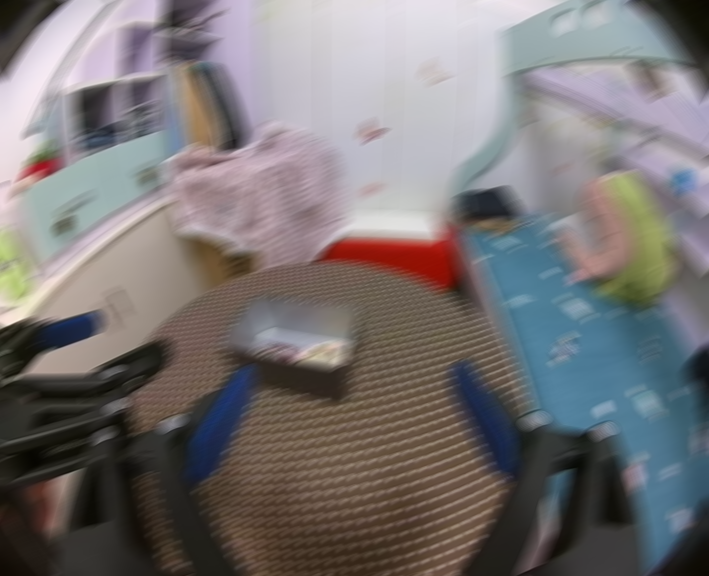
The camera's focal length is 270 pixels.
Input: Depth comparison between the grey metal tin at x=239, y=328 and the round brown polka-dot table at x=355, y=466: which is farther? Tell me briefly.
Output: The grey metal tin is further away.
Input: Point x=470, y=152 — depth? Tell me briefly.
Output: Approximately 53.1 in.
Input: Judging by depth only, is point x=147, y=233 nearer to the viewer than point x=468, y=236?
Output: Yes.
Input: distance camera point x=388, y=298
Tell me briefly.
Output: 17.9 in, roughly.
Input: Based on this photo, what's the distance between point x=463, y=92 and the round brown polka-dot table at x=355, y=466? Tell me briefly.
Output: It comes to 67.0 in.
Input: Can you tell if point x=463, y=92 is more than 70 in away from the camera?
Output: No.
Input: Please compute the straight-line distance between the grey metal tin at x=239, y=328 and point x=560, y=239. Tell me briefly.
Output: That's roughly 62.7 in.
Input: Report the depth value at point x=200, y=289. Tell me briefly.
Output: The depth is 46.4 in.
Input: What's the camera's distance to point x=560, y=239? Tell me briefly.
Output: 46.0 in from the camera.
